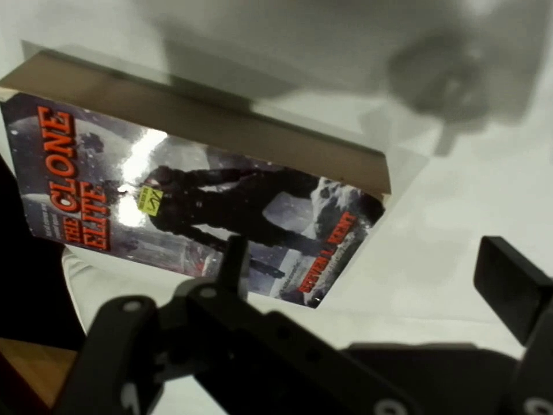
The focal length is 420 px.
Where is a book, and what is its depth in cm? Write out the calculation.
Pixel: (158, 172)
Endpoints: (7, 133), (364, 238)
Span in the image = √((364 − 7)² + (238 − 133)²) = 372 px
Physical span ≈ 16.9 cm
Depth = focal length × physical span / span in the image = 420 × 16.9 / 372 = 19.1 cm
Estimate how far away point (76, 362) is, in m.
0.089
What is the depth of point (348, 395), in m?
0.072
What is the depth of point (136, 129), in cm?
17.8
